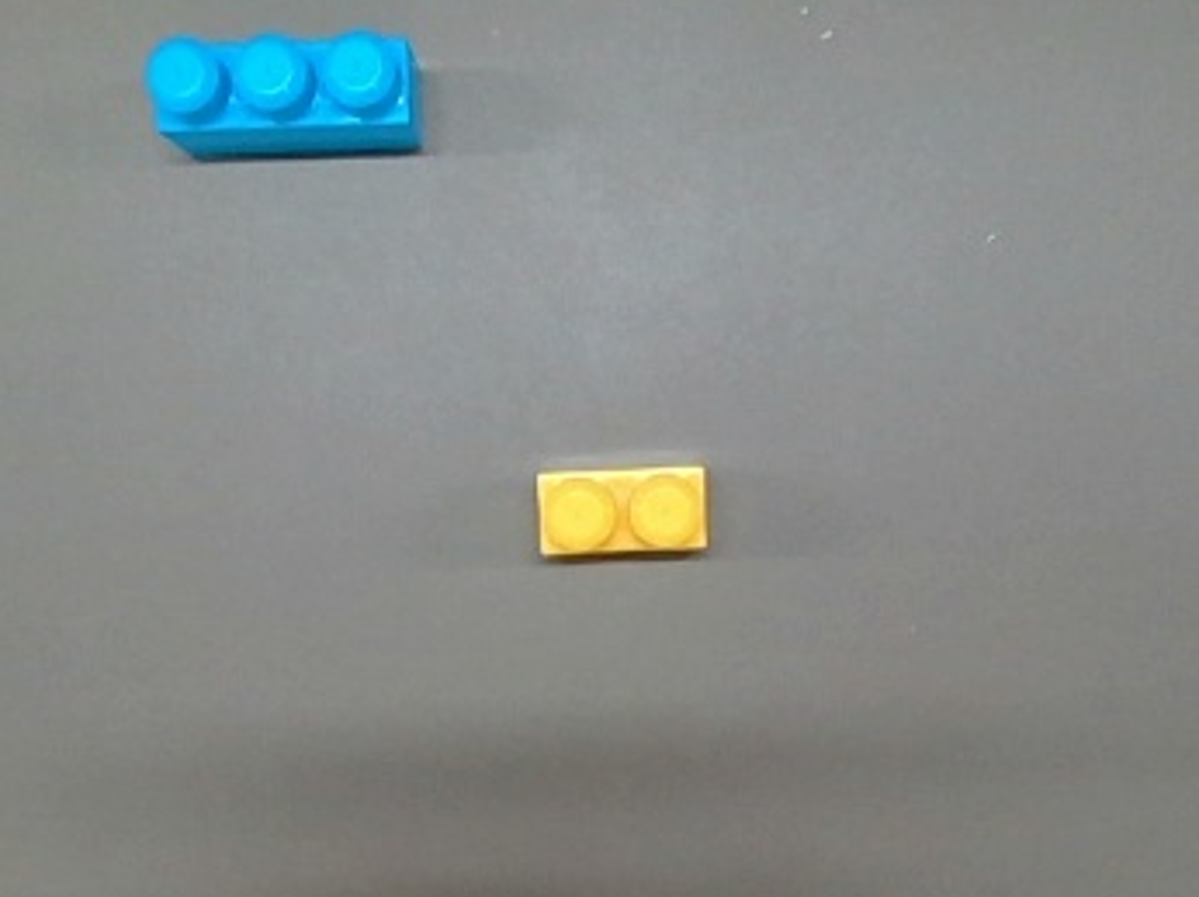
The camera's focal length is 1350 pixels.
(1) Does the width of the blue brick near [275, 95] exceed 11 cm? Reply YES or NO.
Solution: NO
(2) how far the small two-stud yellow block near [597, 510] from the blue brick near [275, 95]
I need it in centimetres.
Solution: 19.0 cm
(3) how long the blue brick near [275, 95] is in centimetres?
Solution: 9.4 cm
